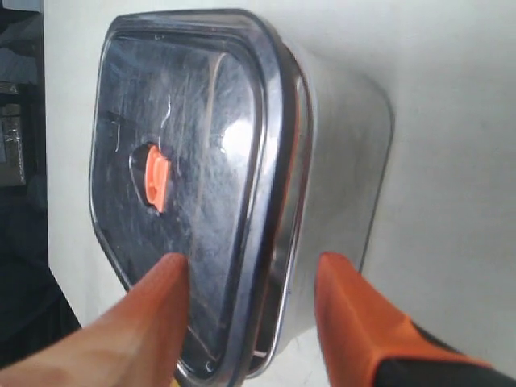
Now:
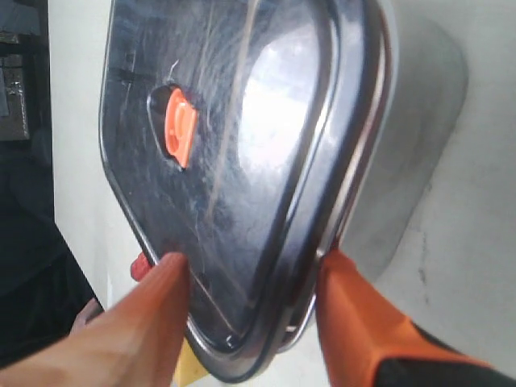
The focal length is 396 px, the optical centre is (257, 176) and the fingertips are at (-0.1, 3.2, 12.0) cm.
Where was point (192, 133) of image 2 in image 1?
[166, 180]
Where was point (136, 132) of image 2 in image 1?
[121, 189]
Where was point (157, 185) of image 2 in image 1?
[140, 233]
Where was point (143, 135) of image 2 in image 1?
[127, 191]
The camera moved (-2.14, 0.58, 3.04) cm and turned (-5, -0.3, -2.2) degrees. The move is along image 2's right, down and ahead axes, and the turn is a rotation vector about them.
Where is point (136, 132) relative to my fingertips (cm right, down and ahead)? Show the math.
In image 1: (121, 189)
Lens distortion: small
With the camera's turn undone = (121, 189) rotated by (5, 0.3, 2.2) degrees = (123, 149)
Parallax in y = 149 - 132 = 17 px
Pixels from centre = 149 - 176 = -27 px
Depth = (focal length * move down - pixels from centre * move ahead) / parallax = (396 * 0.58 - (-27) * 3.04) / 17 = (229.68 - (-82.08)) / 17 = 311.76 / 17 = 18.3 cm
Right of the camera = (x - centre x) * depth / focal length = (136 - 257) * 18.3 / 396 = -5.6 cm
Down from the camera = (y - centre y) * depth / focal length = (132 - 176) * 18.3 / 396 = -2.0 cm
Offset = (right, down, depth) - fingertips = (-5.6, -2.0, 18.3) - (-0.1, 3.2, 12.0) = (-5.5, -5.2, 6.3) cm
Would closing now pinch that exact spot? no
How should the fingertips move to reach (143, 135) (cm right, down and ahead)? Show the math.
In image 1: (127, 191)
Lens distortion: small
With the camera's turn undone = (127, 191) rotated by (5, 0.3, 2.2) degrees = (129, 151)
Parallax in y = 151 - 135 = 16 px
Pixels from centre = 151 - 176 = -25 px
Depth = (focal length * move down - pixels from centre * move ahead) / parallax = (396 * 0.58 - (-25) * 3.04) / 16 = (229.68 - (-76)) / 16 = 305.68 / 16 = 19.1 cm
Right of the camera = (x - centre x) * depth / focal length = (143 - 257) * 19.1 / 396 = -5.5 cm
Down from the camera = (y - centre y) * depth / focal length = (135 - 176) * 19.1 / 396 = -2.0 cm
Offset = (right, down, depth) - fingertips = (-5.5, -2.0, 19.1) - (-0.1, 3.2, 12.0) = (-5.4, -5.2, 7.1) cm
Would closing now pinch that exact spot? no
